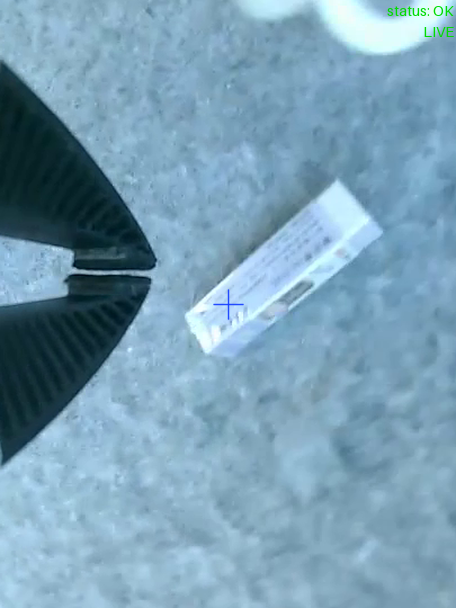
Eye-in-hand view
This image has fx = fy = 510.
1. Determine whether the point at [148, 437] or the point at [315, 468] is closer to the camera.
the point at [315, 468]
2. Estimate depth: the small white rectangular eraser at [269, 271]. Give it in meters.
0.145 m
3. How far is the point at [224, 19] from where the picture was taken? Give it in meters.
0.172 m
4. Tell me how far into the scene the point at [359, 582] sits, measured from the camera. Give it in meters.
0.144 m
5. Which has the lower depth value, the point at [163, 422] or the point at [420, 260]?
the point at [420, 260]
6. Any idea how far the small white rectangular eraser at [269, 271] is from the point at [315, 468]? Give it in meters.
0.060 m
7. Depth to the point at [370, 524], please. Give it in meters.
0.143 m
